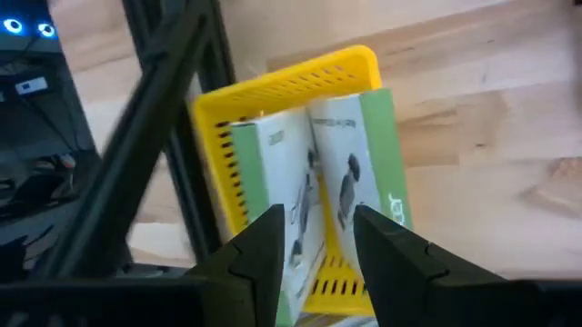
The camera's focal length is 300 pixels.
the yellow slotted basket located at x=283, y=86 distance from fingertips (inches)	4
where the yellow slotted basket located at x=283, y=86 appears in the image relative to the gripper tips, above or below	above
